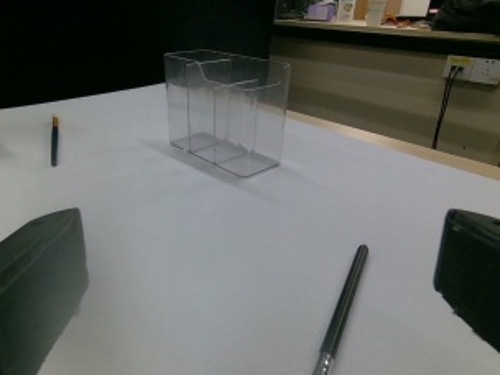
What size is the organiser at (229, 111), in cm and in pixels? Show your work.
True size ≈ 12.6 cm
Edge pixels: (216, 167), (229, 53)
Size in pixels = √((229 - 216)² + (167 - 53)²) = 115 px
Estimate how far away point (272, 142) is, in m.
0.350
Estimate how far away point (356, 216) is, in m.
0.285
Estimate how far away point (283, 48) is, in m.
1.600
